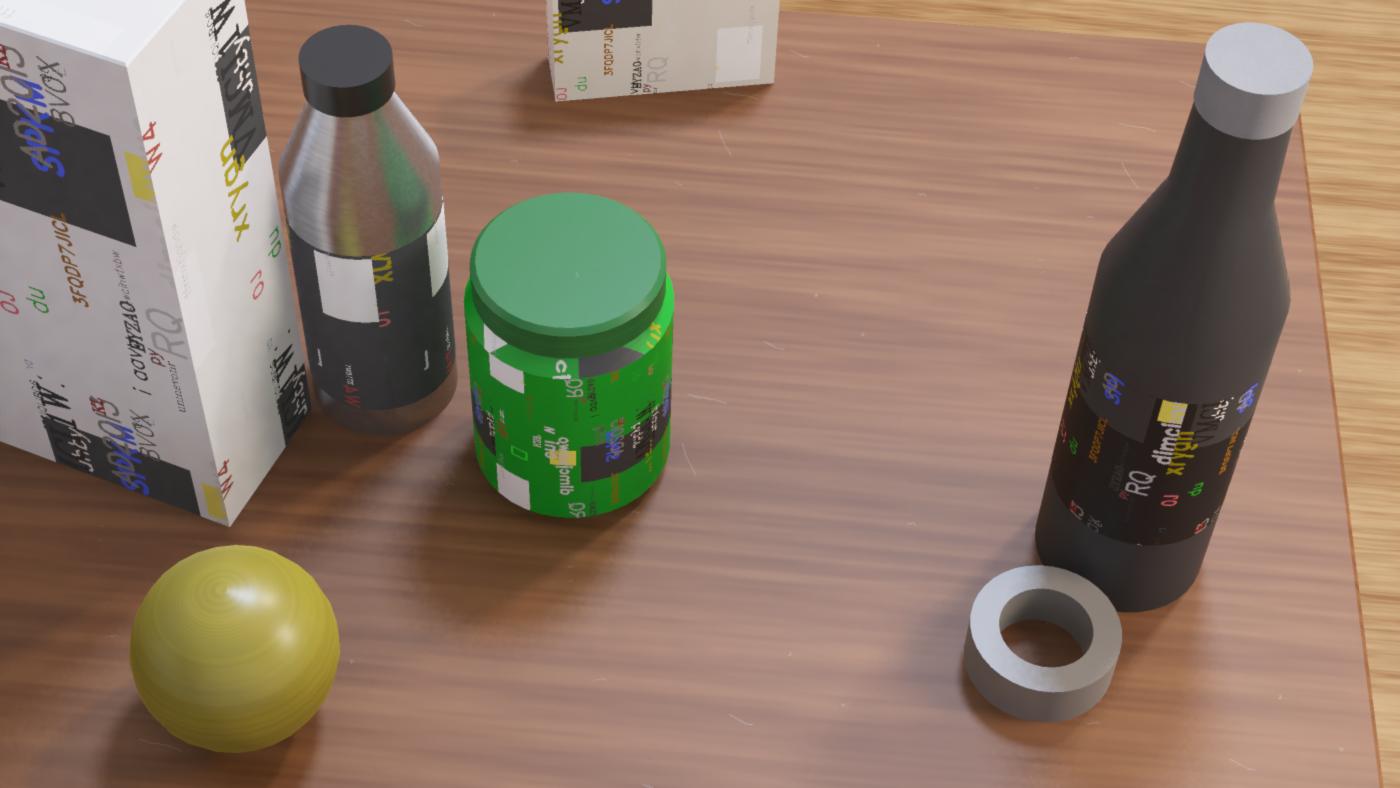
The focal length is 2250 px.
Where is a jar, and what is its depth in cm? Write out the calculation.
Location: (570, 353)
Edge pixels: (569, 193), (569, 516)
Apparent size = 516 - 193 = 323 px
Real size ≈ 11.6 cm
Distance from the camera = focal length × real size / apparent size = 2250 × 11.6 / 323 = 80.8 cm
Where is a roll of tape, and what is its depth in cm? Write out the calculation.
Location: (1026, 679)
Edge pixels: (1026, 719), (1059, 568)
Apparent size = √((1059 - 1026)² + (719 - 568)²) = 155 px
Real size ≈ 5.5 cm
Distance from the camera = focal length × real size / apparent size = 2250 × 5.5 / 155 = 79.8 cm
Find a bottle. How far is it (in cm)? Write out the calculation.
Location: (367, 240)
Edge pixels: (289, 241), (444, 217)
Apparent size = √((444 - 289)² + (241 - 217)²) = 157 px
Real size ≈ 5.3 cm
Distance from the camera = focal length × real size / apparent size = 2250 × 5.3 / 157 = 76.0 cm
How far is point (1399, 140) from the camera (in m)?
2.142
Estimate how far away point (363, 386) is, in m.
0.808
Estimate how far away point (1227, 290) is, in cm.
67.1
